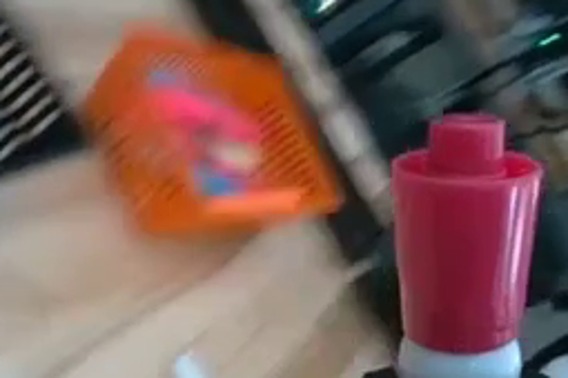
[request] If a camera's view just spans the pink cap at (466, 185), would the orange basket at (223, 72) at that same distance fit inside it too?
a. yes b. no
[reply] b. no
[request] Suppose the photo fades out column by column, beginning on the right. Is the pink cap at (466, 185) gone before the middle of the picture?
a. no b. yes
[reply] b. yes
